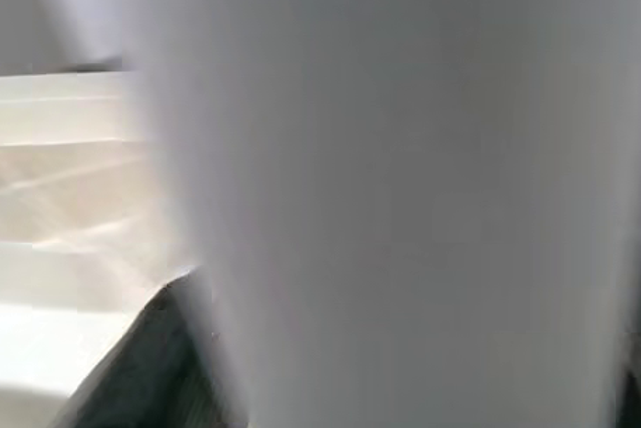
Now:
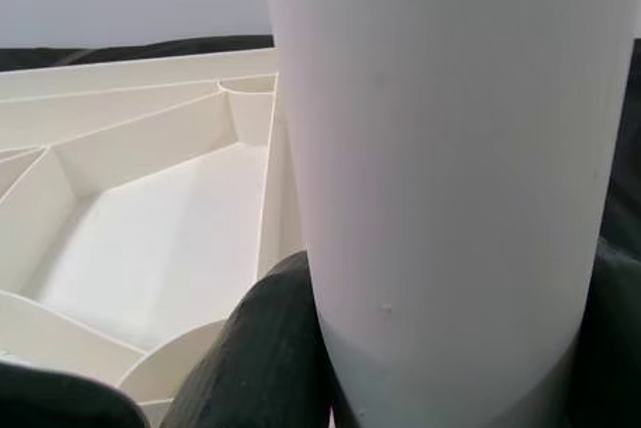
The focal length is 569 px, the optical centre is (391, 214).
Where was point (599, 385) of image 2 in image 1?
on the gripper
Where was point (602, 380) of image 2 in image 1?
on the gripper
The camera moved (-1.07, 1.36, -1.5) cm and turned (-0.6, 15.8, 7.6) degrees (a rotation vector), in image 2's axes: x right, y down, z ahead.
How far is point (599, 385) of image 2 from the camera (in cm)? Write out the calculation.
Match in image 1: it moves with the camera, so can't triangulate
Estimated depth: about 6.7 cm
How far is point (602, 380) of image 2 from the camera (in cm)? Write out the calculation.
Match in image 1: it moves with the camera, so can't triangulate
Estimated depth: about 6.7 cm
